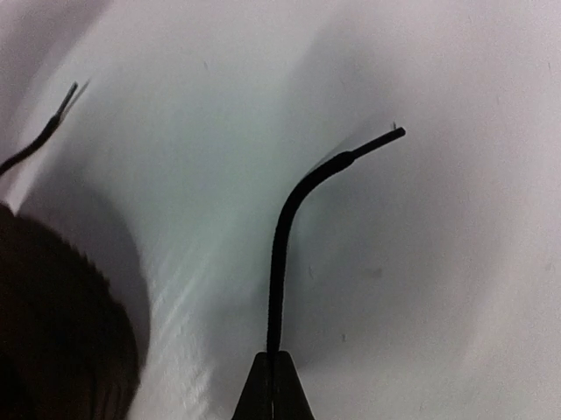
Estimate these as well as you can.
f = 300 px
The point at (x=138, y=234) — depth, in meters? Close to 0.102 m.
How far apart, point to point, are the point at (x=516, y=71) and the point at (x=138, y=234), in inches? Estimated: 6.7 in.
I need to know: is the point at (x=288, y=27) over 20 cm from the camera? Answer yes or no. No
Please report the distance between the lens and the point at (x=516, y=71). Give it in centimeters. About 9.2 cm from the camera.
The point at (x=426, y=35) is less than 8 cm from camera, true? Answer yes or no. No
